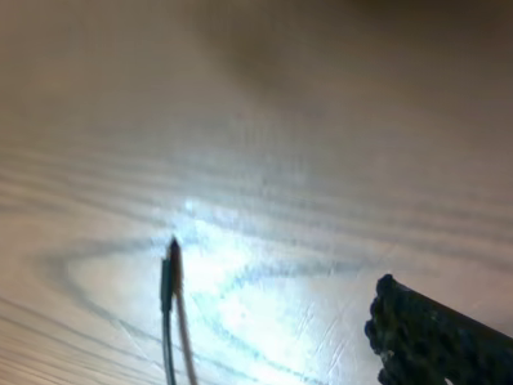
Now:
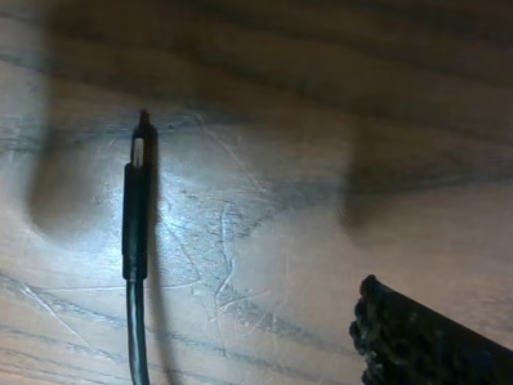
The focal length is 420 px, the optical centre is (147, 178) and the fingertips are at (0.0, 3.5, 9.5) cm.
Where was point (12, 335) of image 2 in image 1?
[108, 349]
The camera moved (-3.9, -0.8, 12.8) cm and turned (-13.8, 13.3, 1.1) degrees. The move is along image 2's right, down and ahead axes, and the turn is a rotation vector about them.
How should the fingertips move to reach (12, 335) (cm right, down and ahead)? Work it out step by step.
In image 1: (108, 349)
Lens distortion: small
Without the rotation = (108, 349) rotated by (13.8, -13.3, -1.1) degrees = (14, 246)
Disparity in y = 246 - 335 = -89 px
Pixels from centre = 246 - 178 = 68 px
Depth = (focal length * move down - pixels from centre * move ahead) / disparity = (420 * (-0.8) - 68 * 12.8) / (-89) = (-336 - 870.4) / (-89) = -1206.4 / (-89) = 13.6 cm
Right of the camera = (x - centre x) * depth / focal length = (12 - 147) * 13.6 / 420 = -4.4 cm
Down from the camera = (y - centre y) * depth / focal length = (335 - 178) * 13.6 / 420 = 5.1 cm
From the fingertips = (right, down, depth) - fingertips = (-4.4, 5.1, 13.6) - (0.0, 3.5, 9.5) = (-4.4, 1.6, 4.1) cm
Would closing now pinch that exact spot? no
